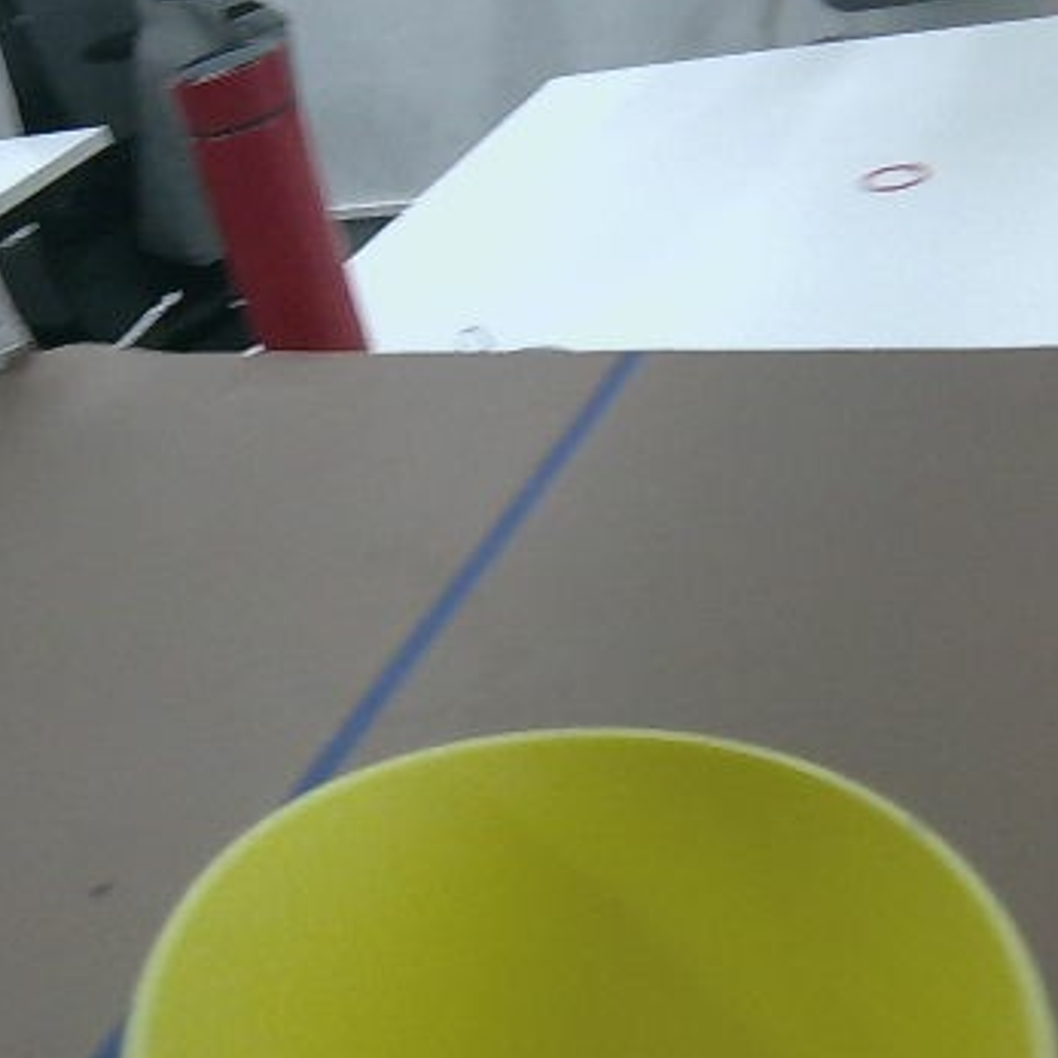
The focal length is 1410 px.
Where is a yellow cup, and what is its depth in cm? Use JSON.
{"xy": [623, 913], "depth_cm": 14.2}
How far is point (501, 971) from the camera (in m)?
0.140
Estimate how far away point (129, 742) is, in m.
0.470
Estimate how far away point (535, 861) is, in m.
0.142
